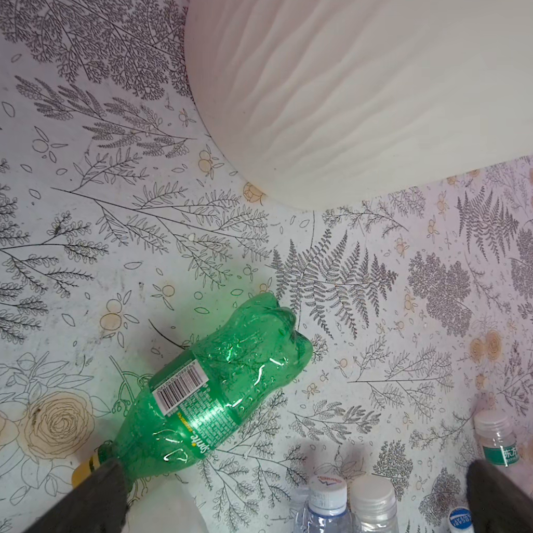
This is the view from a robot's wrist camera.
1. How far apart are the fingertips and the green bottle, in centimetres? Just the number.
13.1
